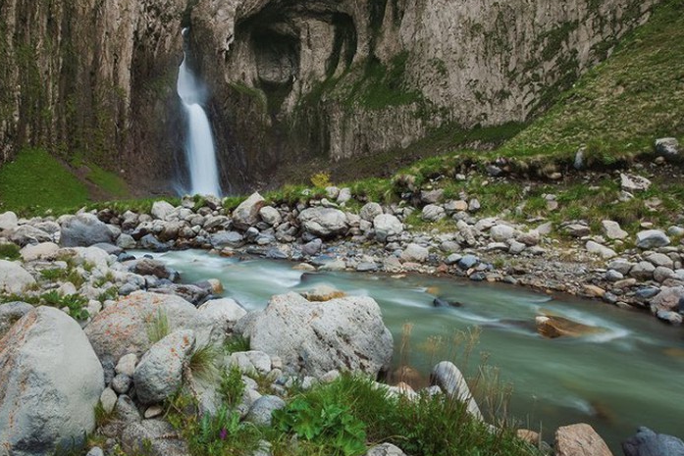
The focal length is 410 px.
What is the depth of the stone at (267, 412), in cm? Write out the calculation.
Edge pixels: (275, 395), (253, 423)
Physical size: about 29.2 cm
Size in the image = sqrt((275 - 253)^2 + (423 - 395)^2) = 36 px
Depth = focal length * physical size / size in the image = 410 * 29.2 / 36 = 332.6 cm
